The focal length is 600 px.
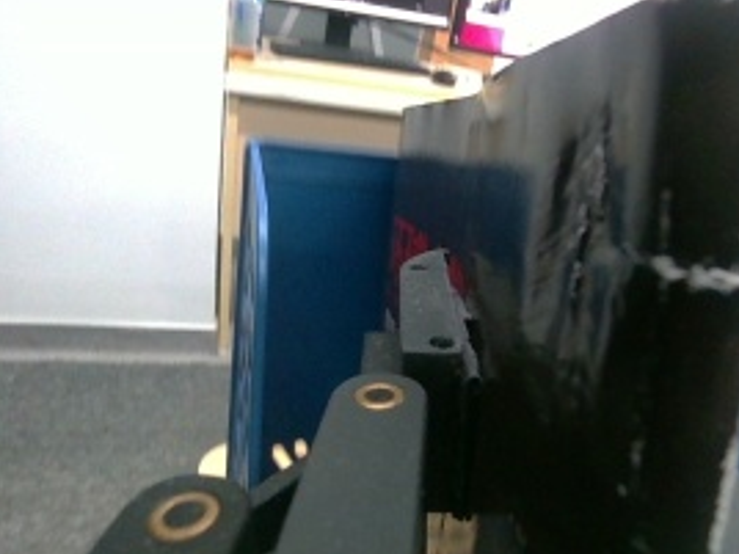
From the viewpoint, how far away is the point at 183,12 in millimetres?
1231

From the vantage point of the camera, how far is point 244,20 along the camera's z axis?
4.379 feet

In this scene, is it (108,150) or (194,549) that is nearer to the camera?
(194,549)

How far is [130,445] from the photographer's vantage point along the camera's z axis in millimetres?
1270

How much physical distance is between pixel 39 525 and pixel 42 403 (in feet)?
1.134

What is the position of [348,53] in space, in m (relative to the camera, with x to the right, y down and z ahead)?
(-0.056, -0.644, 1.711)

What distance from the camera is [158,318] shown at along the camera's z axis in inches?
60.46

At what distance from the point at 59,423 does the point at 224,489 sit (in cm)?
141.6

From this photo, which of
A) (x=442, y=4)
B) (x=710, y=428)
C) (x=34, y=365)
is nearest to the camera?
(x=710, y=428)

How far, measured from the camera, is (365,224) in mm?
229

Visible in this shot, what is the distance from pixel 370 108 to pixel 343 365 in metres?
1.201

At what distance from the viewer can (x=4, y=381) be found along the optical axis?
139.0 centimetres

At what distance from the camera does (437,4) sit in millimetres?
1700

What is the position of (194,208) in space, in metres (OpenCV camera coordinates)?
(-0.407, -0.163, 1.424)

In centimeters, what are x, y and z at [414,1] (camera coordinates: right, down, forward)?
(13.3, -79.1, 168.6)

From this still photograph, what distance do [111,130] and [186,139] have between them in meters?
0.152

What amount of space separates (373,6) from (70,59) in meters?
0.827

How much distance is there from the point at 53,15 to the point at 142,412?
843 mm

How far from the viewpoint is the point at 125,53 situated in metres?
1.247

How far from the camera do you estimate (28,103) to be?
126.0 centimetres

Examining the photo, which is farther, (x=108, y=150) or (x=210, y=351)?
(x=210, y=351)

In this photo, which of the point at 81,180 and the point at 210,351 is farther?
the point at 210,351

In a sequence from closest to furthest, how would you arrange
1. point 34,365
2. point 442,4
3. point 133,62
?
1. point 133,62
2. point 34,365
3. point 442,4
